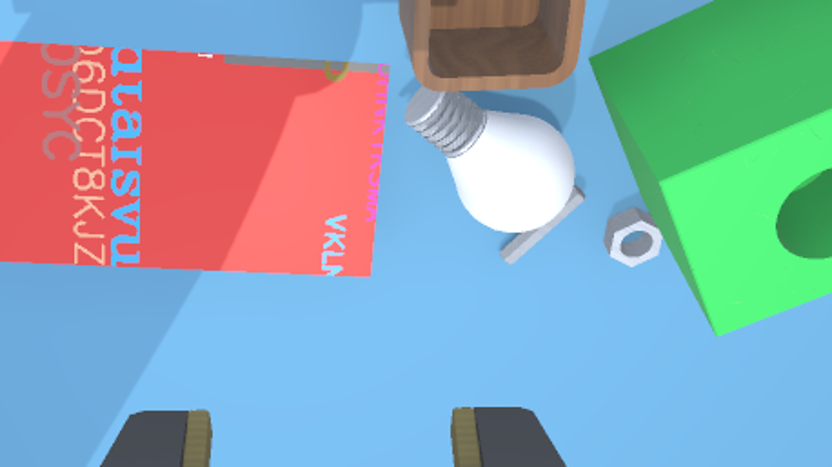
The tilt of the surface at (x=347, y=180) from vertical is 74 deg.
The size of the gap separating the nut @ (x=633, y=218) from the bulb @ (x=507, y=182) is 30 millimeters.
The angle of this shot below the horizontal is 55 deg.
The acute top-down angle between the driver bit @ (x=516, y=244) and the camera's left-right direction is 47 deg.
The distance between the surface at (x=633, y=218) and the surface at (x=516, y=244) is 38 millimeters.
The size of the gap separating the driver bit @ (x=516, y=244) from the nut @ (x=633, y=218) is 14 millimeters.
